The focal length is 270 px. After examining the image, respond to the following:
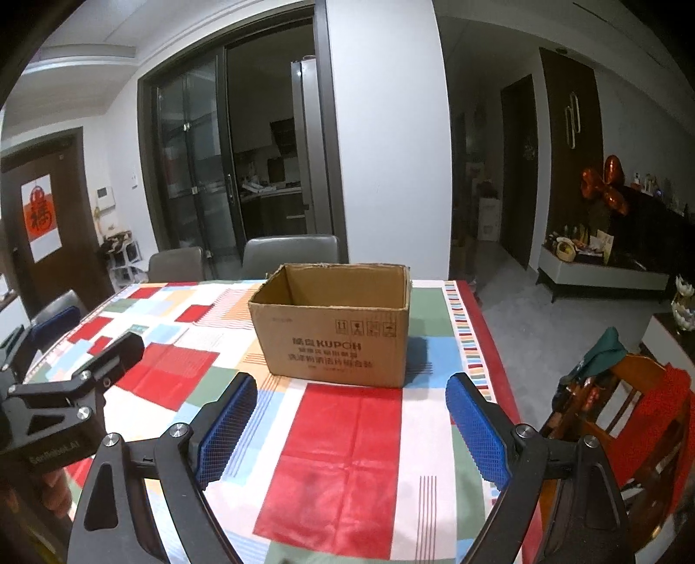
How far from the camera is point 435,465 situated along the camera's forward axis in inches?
11.14

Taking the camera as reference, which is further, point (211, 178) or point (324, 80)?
point (211, 178)

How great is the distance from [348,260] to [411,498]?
4.715 ft

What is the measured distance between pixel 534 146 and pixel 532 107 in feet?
1.408

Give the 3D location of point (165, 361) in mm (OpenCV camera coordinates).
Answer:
(-427, 143, 495)

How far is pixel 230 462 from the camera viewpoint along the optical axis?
0.976 feet

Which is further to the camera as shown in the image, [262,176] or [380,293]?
[262,176]

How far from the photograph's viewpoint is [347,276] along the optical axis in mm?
484

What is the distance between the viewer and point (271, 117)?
2985mm

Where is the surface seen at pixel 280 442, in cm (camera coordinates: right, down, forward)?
(-10.1, 20.4, 33.3)

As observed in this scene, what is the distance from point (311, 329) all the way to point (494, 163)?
145.88 inches

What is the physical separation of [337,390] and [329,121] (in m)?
1.357

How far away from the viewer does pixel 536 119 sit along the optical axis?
165.6 centimetres

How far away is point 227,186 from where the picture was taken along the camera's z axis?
1.553 meters

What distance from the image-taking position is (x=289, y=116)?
2.961 meters

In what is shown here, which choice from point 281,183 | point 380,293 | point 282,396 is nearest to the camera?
point 282,396

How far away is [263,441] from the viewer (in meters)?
0.334
